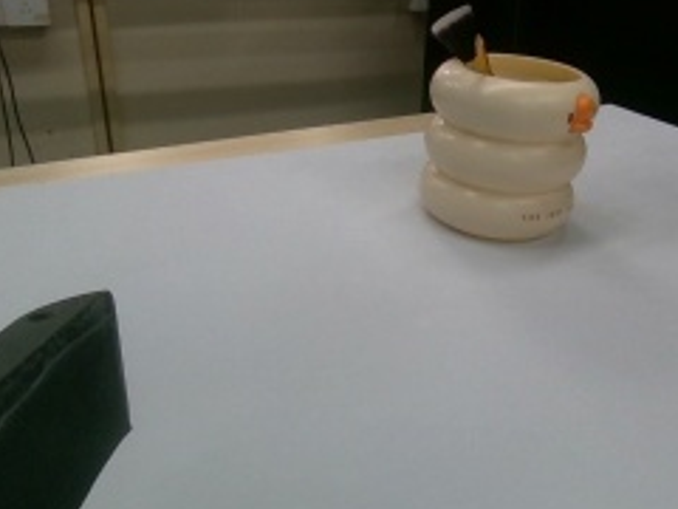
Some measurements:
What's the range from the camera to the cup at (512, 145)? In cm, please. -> Around 35.4 centimetres
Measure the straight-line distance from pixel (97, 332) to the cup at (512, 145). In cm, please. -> Around 31.1 centimetres
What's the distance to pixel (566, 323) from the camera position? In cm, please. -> Around 31.2 centimetres
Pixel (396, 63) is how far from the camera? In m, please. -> Around 1.966 metres
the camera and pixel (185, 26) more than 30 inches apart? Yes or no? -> Yes
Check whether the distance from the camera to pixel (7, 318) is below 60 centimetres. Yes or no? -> Yes
